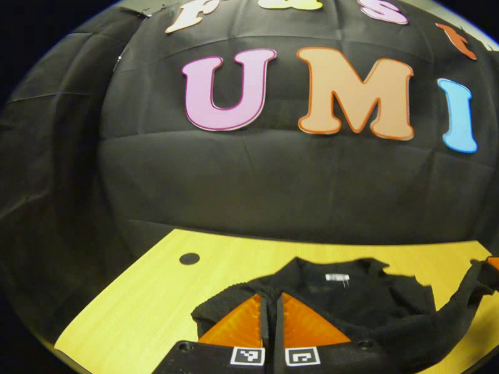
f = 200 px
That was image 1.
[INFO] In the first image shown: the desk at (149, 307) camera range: 29 cm
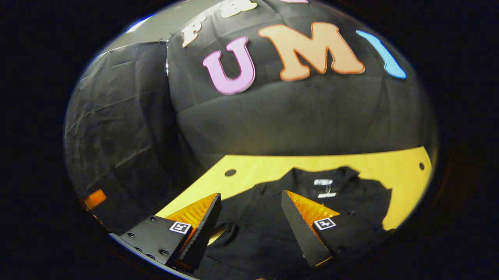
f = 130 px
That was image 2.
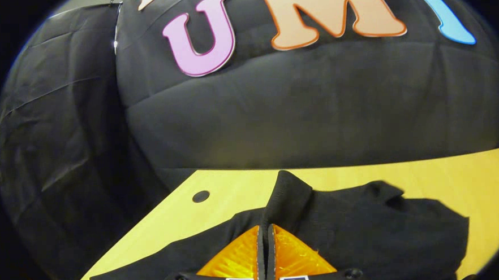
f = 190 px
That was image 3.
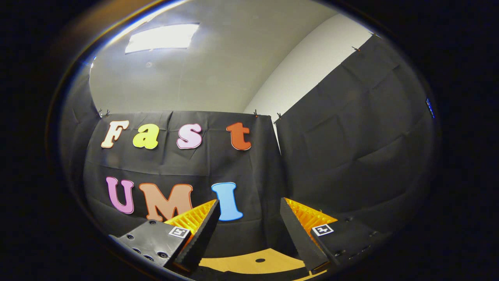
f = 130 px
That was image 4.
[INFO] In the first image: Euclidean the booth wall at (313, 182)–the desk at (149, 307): 52 cm
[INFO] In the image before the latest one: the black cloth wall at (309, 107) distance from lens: 43 cm
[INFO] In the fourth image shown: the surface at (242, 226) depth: 66 cm
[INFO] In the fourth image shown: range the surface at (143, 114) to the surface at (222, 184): 97 cm
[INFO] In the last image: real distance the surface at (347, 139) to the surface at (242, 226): 86 cm
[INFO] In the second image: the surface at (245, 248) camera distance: 20 cm
